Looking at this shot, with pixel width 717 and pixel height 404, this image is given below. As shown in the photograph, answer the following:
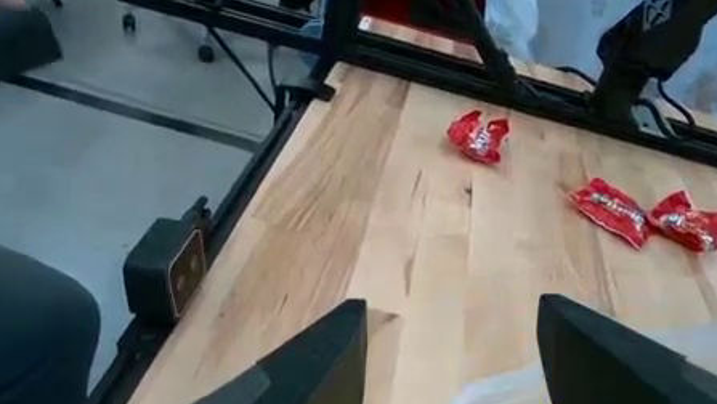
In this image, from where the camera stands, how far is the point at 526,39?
104.2 centimetres

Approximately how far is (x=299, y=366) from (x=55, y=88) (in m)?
2.241

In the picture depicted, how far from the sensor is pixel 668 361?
71mm

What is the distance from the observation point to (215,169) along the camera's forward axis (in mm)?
1791

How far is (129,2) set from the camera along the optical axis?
2.266ft

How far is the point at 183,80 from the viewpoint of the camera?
85.66 inches

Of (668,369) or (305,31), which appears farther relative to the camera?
(305,31)

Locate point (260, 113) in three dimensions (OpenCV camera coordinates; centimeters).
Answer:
(-36.9, -33.7, 208.3)

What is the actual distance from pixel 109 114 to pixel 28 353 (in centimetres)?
158.7

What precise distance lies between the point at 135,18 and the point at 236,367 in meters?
2.564

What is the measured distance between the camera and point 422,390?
1.048 feet

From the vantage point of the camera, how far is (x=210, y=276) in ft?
1.200

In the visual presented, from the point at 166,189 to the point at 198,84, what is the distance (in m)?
0.659

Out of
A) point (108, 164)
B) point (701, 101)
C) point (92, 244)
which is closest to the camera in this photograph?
point (701, 101)

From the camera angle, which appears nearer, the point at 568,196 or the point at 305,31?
the point at 568,196

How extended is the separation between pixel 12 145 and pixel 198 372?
5.673ft

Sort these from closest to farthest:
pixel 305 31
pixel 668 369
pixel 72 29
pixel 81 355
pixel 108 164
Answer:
pixel 668 369, pixel 81 355, pixel 305 31, pixel 108 164, pixel 72 29

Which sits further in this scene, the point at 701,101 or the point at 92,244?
the point at 92,244

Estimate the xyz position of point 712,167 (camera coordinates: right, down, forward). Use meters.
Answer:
(0.457, -0.045, 0.636)

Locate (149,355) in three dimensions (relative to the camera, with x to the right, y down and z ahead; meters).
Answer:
(-0.121, 0.090, 0.311)

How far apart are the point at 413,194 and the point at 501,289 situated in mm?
125

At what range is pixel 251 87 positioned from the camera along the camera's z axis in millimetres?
2225

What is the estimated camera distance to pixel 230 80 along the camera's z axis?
224.3 cm
